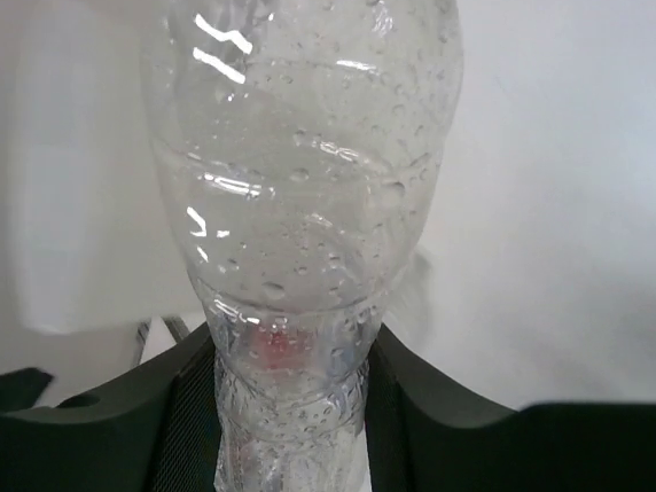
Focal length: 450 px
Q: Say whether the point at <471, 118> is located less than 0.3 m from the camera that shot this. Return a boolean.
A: False
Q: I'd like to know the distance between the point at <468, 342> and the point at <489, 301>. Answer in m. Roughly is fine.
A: ~0.04 m.
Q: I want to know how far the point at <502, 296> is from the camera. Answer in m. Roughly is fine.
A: ~0.37 m.
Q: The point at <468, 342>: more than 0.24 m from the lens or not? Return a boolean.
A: True
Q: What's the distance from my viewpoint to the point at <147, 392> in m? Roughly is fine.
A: ~0.08 m.
